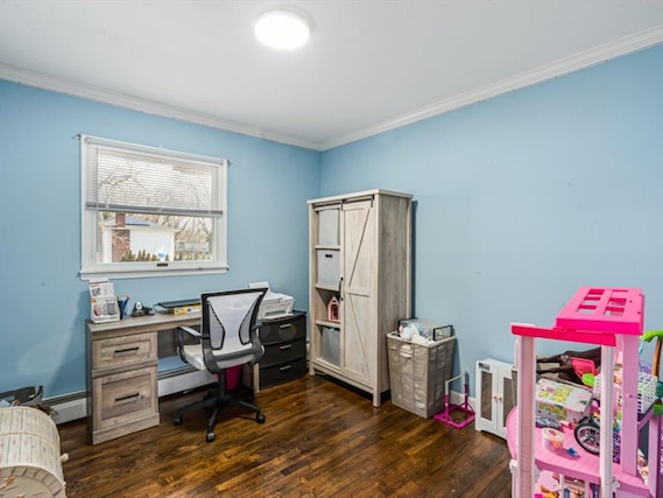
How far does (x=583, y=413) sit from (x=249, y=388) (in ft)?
8.98

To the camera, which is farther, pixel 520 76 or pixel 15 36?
pixel 520 76

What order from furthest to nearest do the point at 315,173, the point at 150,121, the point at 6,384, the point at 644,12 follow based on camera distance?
1. the point at 315,173
2. the point at 150,121
3. the point at 6,384
4. the point at 644,12

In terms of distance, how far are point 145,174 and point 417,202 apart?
2.50 meters

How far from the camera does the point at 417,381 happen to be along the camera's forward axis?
282 centimetres

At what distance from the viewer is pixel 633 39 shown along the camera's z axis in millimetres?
2098

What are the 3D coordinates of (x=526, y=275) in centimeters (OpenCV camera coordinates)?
(143, 20, 259)

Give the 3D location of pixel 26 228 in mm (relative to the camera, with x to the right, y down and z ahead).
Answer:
(-2247, -154, 2504)

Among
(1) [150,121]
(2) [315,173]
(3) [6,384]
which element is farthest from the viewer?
(2) [315,173]

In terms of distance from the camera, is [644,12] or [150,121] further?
[150,121]

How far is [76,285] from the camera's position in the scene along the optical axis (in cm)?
270

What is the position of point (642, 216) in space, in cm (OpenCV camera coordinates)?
(185, -19, 212)

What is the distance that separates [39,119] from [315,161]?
2.68 meters

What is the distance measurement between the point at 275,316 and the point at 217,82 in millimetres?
2147

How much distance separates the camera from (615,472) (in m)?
0.93

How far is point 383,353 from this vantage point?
308 cm

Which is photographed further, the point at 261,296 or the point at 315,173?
the point at 315,173

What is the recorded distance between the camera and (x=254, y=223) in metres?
3.77

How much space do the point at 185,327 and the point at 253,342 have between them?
0.55 m

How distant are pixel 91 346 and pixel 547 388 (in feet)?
8.97

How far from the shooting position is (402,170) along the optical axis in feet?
11.3

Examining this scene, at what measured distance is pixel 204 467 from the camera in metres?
2.16

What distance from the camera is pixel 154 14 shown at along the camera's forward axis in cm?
185
